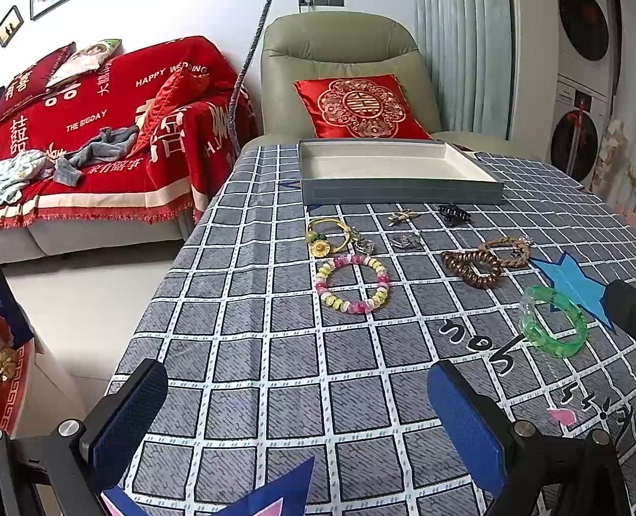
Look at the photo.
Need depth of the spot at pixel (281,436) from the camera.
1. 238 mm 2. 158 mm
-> 2
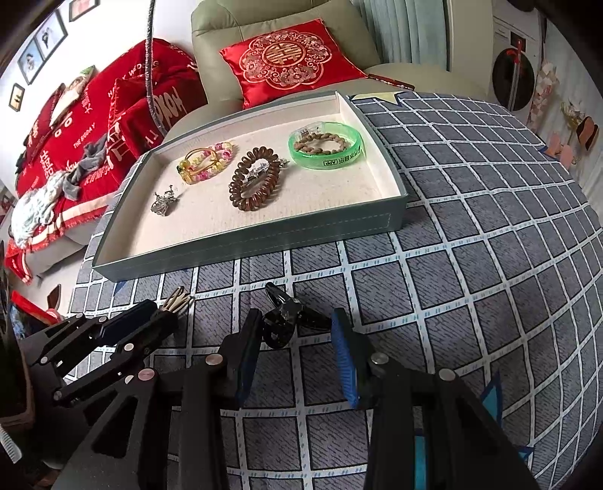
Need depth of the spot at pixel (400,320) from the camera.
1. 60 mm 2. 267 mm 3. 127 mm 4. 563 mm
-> 3
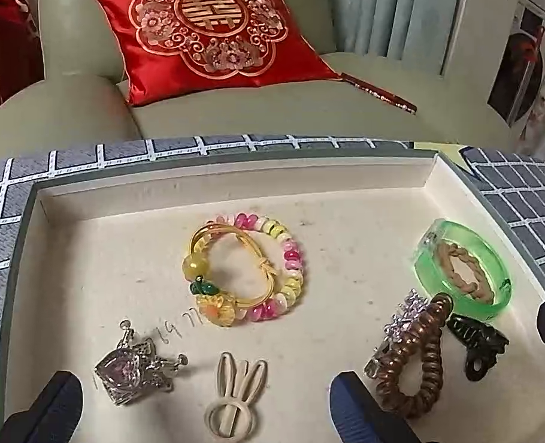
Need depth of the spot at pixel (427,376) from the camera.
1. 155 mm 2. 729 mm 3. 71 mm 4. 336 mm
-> 1
